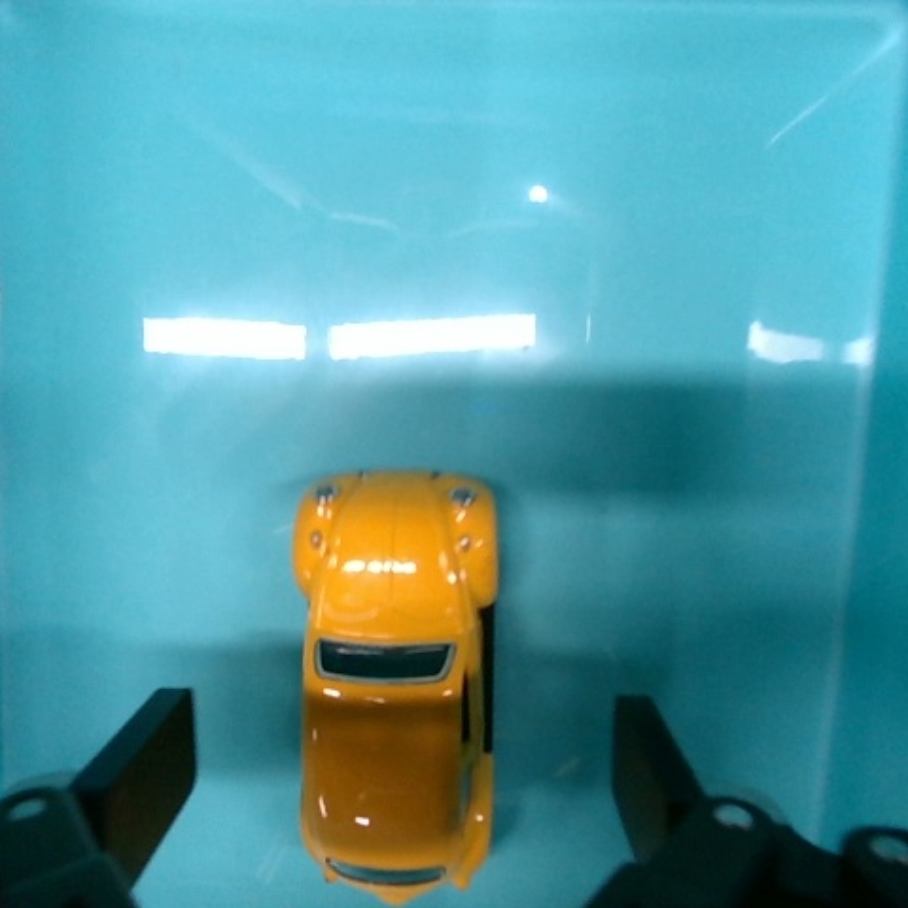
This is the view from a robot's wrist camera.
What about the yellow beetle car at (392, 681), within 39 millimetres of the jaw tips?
yes
